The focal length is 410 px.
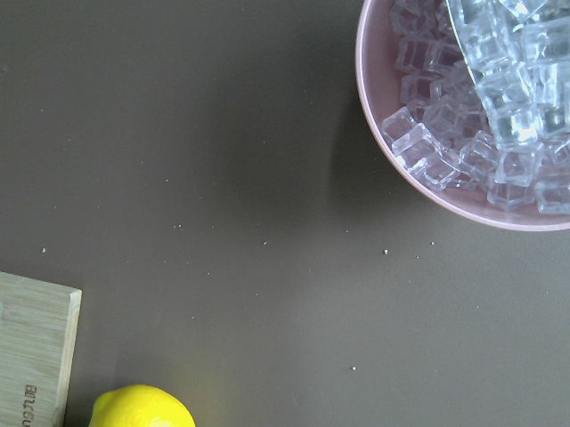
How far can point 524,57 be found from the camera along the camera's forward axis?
237 millimetres

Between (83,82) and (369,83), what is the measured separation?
0.25 meters

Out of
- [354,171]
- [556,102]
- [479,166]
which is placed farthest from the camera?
[354,171]

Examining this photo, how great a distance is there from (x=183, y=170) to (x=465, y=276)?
0.816ft

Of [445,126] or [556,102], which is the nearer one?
[556,102]

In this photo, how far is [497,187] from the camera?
0.27m

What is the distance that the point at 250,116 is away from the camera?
1.123 feet

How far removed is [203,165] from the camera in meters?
0.35

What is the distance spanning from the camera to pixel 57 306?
0.34m

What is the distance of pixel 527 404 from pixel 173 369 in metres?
0.30

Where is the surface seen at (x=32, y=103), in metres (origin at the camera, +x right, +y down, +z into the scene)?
(-0.220, -0.094, 0.356)

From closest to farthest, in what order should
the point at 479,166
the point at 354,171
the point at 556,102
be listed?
the point at 556,102, the point at 479,166, the point at 354,171

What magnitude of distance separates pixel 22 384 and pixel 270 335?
21.4 cm

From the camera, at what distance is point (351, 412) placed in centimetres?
34.5

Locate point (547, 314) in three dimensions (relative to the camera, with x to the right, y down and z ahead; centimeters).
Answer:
(21.0, 8.2, 33.0)

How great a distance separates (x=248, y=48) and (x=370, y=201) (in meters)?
0.16

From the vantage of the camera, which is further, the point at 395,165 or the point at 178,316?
the point at 178,316

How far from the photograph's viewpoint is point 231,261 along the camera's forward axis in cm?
34.8

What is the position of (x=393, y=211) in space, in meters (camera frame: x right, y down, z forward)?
(0.087, -0.001, 0.336)

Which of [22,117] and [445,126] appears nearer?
[445,126]

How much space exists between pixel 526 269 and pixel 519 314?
0.120ft

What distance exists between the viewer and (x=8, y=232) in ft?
1.19

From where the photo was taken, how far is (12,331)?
34.7cm
